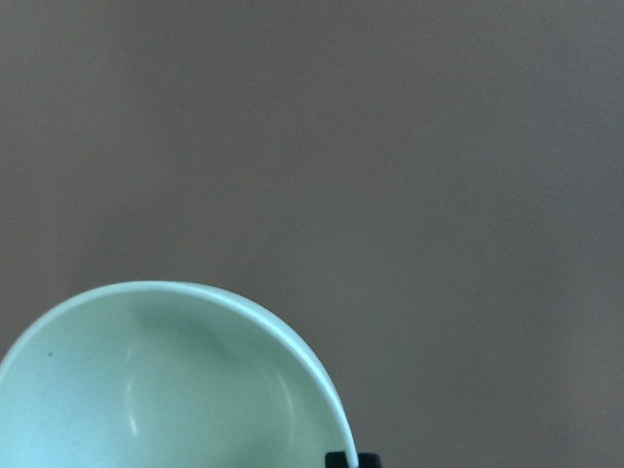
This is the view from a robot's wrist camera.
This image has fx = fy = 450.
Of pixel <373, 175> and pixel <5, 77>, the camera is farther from pixel <5, 77>.
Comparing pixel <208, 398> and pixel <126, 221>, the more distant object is pixel <126, 221>.
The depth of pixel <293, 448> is 0.188 metres.
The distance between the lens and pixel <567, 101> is 0.180 metres.
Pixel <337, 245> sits 0.206 metres from the camera.
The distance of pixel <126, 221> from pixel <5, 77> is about 0.108 metres.
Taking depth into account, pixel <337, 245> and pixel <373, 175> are 0.035 metres apart.
